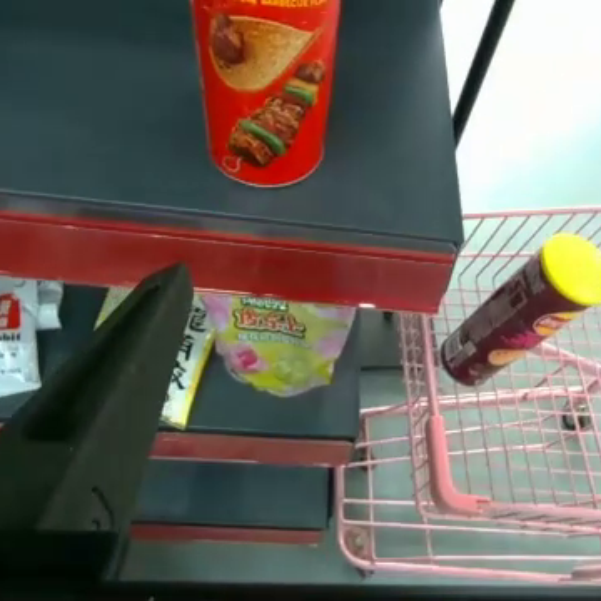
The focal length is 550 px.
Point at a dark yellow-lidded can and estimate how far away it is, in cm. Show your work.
Pixel: (523, 313)
Edge pixels: (506, 282), (543, 339)
Apparent size = √((543 − 506)² + (339 − 282)²) = 68 px
Physical size ≈ 6.3 cm
Depth = focal length × physical size / apparent size = 550 × 6.3 / 68 = 51.0 cm
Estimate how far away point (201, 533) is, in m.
0.990
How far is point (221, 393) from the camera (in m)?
0.674
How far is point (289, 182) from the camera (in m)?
0.302
